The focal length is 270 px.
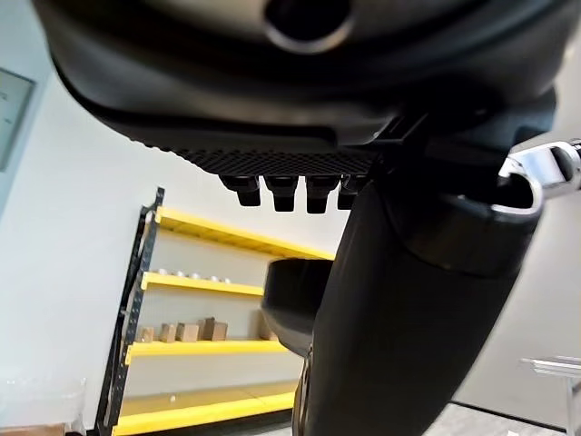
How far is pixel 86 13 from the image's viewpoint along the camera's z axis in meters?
0.042

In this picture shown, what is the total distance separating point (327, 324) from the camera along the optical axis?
78 millimetres

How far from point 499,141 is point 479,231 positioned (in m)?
0.020

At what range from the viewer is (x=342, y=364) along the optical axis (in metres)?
0.074

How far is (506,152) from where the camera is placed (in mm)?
58

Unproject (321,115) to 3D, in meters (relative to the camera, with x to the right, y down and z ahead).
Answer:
(0.004, -0.025, 0.058)

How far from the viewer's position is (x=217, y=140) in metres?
0.067

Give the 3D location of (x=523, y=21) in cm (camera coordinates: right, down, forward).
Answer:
(3.4, -3.2, 4.0)

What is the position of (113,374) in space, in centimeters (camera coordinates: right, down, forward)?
(-87.1, 65.7, 128.3)

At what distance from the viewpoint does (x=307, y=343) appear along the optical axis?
0.425 ft

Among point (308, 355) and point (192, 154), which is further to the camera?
point (308, 355)

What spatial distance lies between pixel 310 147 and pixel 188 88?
2.9 cm

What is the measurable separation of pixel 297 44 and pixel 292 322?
106 mm

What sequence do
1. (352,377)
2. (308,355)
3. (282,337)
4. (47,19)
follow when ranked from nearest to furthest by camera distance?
(47,19) < (352,377) < (308,355) < (282,337)

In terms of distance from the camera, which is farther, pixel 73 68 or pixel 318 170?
pixel 318 170

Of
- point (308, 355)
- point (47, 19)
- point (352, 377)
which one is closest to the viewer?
point (47, 19)

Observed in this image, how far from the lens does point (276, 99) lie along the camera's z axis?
0.056 metres

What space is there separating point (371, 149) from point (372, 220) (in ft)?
0.056

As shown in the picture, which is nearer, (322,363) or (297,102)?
(297,102)

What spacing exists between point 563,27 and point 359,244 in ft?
0.168

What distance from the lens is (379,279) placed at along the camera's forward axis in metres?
0.062

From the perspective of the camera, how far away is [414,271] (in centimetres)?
5.8

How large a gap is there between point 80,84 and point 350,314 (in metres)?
0.078
